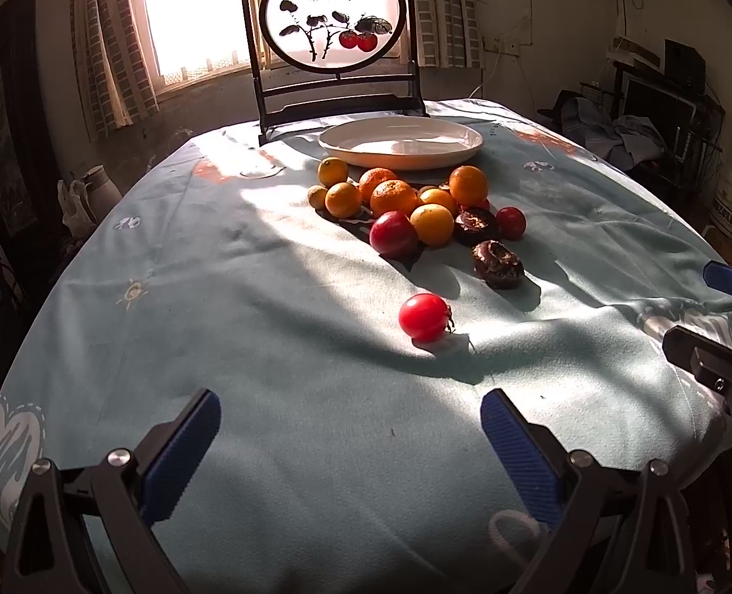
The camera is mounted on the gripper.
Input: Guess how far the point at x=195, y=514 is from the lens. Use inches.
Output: 4.5 inches
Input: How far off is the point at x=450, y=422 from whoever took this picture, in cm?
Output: 15.4 centimeters
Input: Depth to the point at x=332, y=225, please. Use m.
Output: 0.315 meters
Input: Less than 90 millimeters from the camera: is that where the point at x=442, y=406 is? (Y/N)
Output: N
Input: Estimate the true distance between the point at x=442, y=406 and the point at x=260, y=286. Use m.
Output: 0.169 meters
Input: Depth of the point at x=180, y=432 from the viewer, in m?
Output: 0.077 meters
